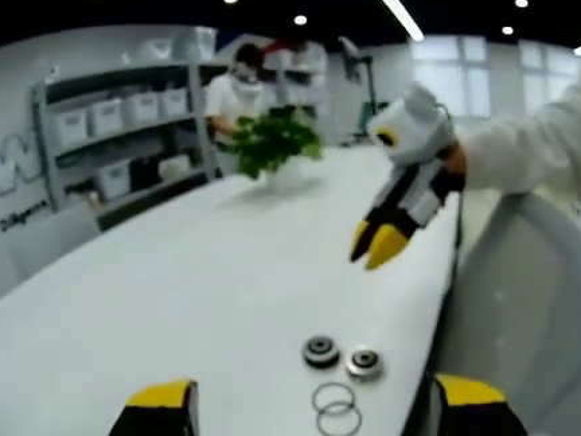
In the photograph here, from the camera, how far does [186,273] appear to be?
569mm

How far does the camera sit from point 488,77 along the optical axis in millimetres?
3658

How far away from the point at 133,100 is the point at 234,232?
6.136 ft

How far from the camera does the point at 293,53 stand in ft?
12.501

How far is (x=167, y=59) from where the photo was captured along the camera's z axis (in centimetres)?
216.5

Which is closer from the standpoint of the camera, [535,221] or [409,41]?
[535,221]

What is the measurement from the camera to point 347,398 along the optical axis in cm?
24.7

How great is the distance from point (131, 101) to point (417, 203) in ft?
7.739

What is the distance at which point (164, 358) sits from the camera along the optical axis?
0.337 meters

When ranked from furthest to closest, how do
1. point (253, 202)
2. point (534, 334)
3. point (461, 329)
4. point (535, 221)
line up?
1. point (253, 202)
2. point (461, 329)
3. point (535, 221)
4. point (534, 334)

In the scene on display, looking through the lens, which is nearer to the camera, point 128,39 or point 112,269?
point 112,269

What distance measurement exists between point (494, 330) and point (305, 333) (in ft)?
0.771

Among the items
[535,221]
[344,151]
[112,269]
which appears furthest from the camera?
[344,151]

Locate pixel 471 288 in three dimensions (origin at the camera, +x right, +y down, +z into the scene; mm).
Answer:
(239, 88, 316)

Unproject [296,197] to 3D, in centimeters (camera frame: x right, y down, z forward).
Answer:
(2.0, -7.0, 95.9)

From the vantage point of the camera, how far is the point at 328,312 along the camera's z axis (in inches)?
15.22

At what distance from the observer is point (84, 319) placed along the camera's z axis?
447 millimetres

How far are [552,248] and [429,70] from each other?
5.347 meters

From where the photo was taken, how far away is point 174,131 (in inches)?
112.56

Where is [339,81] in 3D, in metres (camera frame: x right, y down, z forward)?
(0.836, -2.470, 4.680)

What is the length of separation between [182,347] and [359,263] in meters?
0.333

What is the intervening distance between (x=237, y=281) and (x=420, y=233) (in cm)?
39.3
